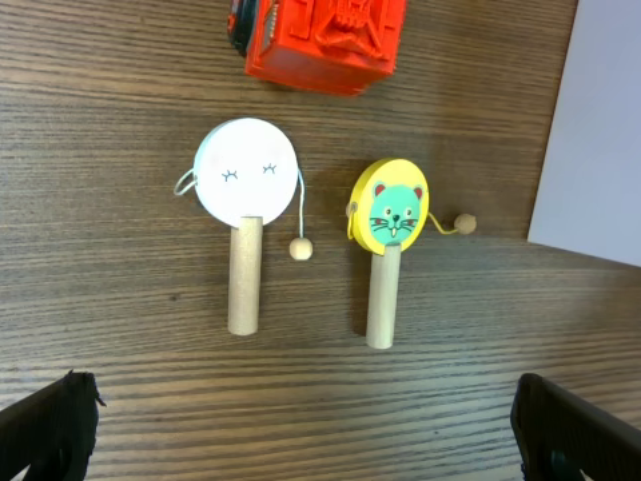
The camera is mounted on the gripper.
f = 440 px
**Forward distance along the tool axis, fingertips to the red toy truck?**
3.7 in or so.

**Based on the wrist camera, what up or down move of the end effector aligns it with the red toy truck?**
Moving 2.6 in up aligns it.

